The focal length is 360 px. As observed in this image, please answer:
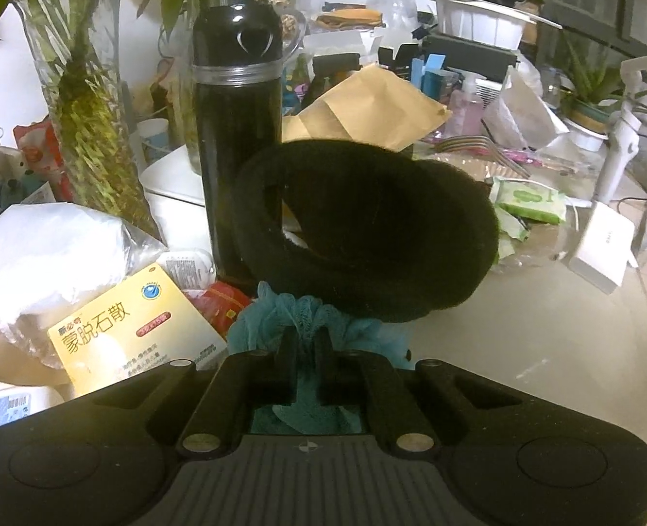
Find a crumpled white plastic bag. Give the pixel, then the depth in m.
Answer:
(39, 259), 0.212 m

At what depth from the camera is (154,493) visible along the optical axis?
0.134ft

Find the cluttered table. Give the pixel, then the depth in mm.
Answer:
(529, 342), 289 mm

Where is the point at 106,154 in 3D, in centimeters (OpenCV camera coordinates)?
(-18.5, -9.2, 25.8)

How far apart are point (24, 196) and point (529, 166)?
80.5 centimetres

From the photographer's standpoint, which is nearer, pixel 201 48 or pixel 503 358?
pixel 201 48

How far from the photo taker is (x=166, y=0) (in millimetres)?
334

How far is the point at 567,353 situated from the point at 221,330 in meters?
0.312

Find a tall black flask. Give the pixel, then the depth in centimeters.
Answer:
(238, 133), 21.9 centimeters

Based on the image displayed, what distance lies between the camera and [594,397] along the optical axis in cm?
24.0

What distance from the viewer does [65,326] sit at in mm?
209

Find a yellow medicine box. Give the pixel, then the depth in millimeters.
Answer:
(131, 327), 224 millimeters

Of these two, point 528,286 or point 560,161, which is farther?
point 560,161

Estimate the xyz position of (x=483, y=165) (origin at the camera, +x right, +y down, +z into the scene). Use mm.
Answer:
(240, -143, 486)

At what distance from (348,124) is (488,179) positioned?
243mm

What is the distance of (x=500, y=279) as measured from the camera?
0.348 m

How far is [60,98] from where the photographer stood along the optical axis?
0.678 feet

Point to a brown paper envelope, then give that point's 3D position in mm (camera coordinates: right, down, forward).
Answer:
[374, 109], at (55, -161, 354)

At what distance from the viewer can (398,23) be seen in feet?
2.376

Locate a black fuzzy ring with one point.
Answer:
(369, 230)

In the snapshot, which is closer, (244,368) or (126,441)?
(126,441)

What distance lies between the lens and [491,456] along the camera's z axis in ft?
0.163

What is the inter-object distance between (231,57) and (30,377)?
25.6 centimetres
